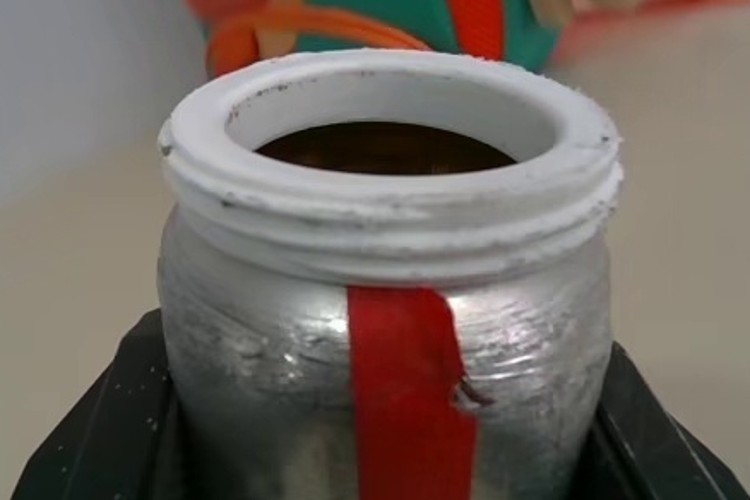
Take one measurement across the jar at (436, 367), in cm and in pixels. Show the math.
Physical size ≈ 4.2 cm
Endpoints: (172, 367), (605, 367)
Size in pixels = 605 - 172 = 433 px
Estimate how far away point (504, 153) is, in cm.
7.3
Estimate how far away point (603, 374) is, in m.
0.066
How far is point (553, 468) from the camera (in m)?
0.063
